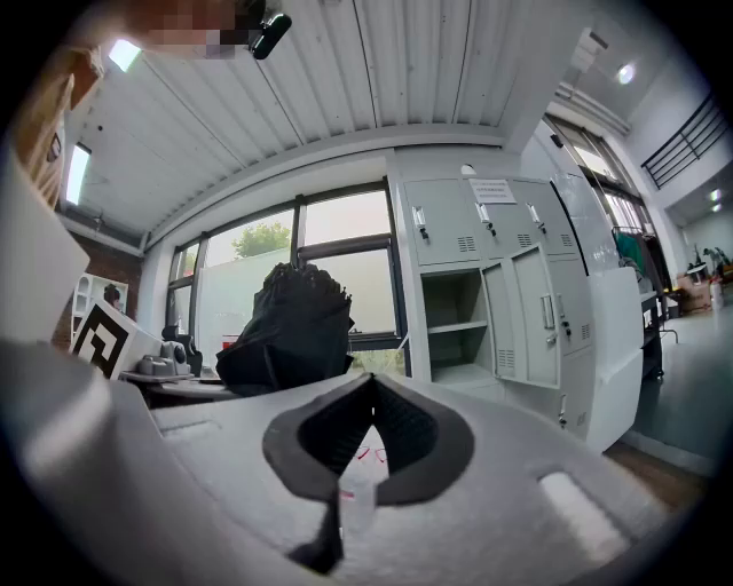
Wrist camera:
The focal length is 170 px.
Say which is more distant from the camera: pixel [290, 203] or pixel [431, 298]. pixel [290, 203]
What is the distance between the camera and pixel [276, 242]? about 177 centimeters
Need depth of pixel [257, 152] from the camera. about 141 centimeters
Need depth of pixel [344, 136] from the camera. about 135 centimeters
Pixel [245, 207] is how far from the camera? about 178 centimeters
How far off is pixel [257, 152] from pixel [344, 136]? about 99 centimeters
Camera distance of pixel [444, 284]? about 101 centimeters
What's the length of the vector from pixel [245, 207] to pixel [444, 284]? about 236 centimeters
